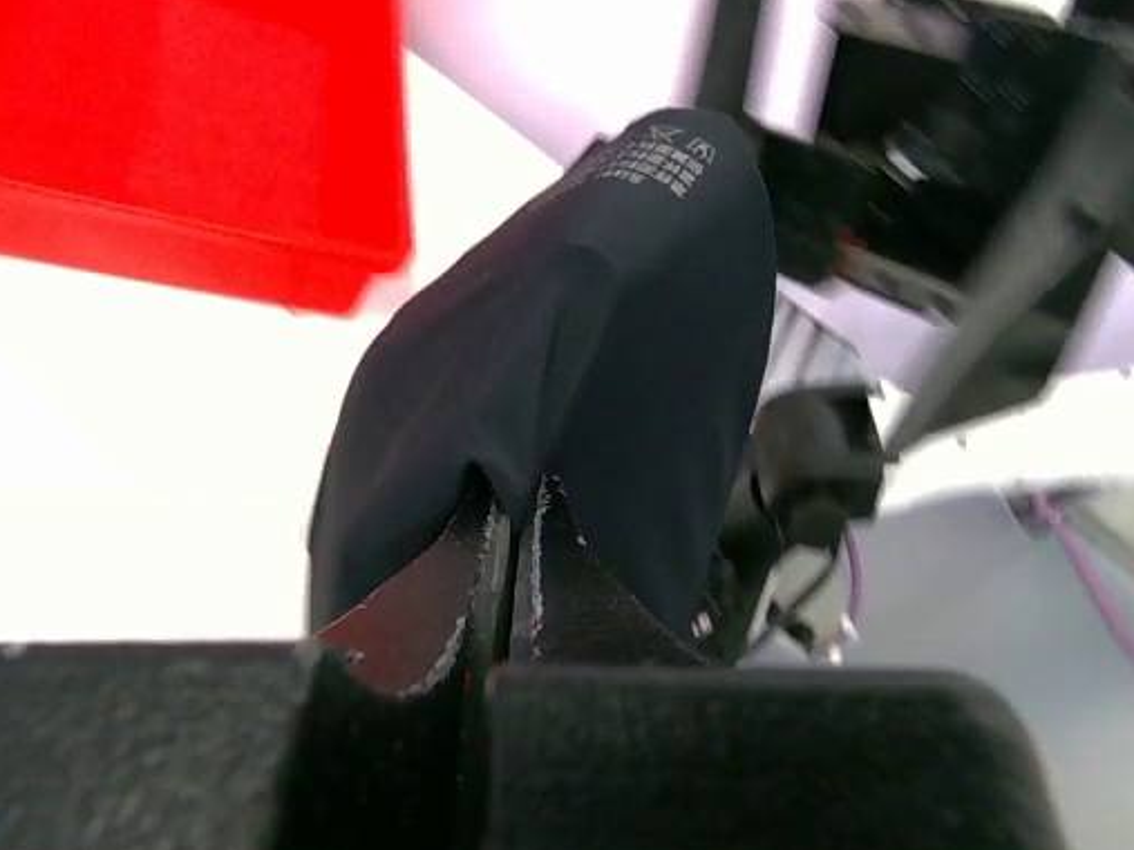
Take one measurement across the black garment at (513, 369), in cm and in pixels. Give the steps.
Real span ≈ 7.8 cm
Edges: (378, 339), (747, 423)
Apparent span = √((747 - 378)² + (423 - 339)²) = 378 px
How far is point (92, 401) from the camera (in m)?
0.472
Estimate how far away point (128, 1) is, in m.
0.663
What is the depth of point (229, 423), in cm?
50.1
